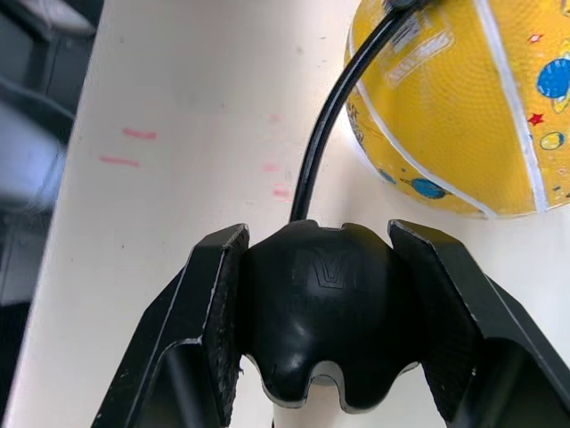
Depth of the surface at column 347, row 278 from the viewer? ~76 mm
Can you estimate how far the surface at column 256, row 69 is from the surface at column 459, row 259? ~220 mm
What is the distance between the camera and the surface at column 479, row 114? ~158 mm
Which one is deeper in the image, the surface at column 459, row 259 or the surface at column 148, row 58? the surface at column 148, row 58
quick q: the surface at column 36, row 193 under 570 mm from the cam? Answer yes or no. yes
